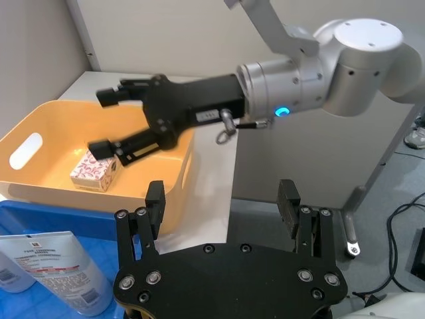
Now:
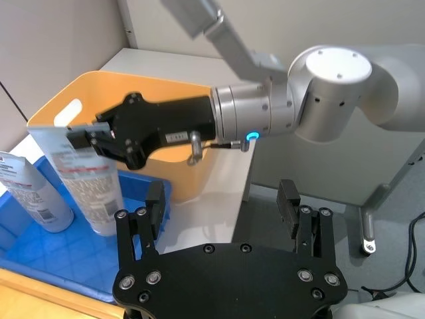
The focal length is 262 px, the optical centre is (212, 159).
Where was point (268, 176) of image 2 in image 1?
[248, 189]
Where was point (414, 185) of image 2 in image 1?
[386, 183]
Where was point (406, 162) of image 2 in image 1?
[378, 163]
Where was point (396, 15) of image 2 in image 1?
hidden
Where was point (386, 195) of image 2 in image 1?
[363, 196]
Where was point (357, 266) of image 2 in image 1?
[344, 269]
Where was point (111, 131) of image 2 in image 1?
moved
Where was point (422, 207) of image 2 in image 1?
[395, 203]
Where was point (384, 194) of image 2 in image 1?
[361, 195]
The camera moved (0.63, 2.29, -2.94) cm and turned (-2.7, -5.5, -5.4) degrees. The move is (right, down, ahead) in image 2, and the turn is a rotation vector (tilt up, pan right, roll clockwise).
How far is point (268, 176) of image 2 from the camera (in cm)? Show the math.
In image 1: (248, 189)
Lens distortion: small
Corrected for the turn = (248, 189) rotated by (2.7, 5.5, 5.4) degrees = (271, 181)
Disparity in y = 181 - 176 = 5 px, too small to triangulate
Depth ≈ 113.2 cm
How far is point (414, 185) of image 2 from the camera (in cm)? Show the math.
In image 1: (386, 183)
Lens distortion: small
Corrected for the turn = (386, 183) rotated by (2.7, 5.5, 5.4) degrees = (421, 190)
Disparity in x = 421 - 414 = 7 px, too small to triangulate
Depth ≈ 131.2 cm
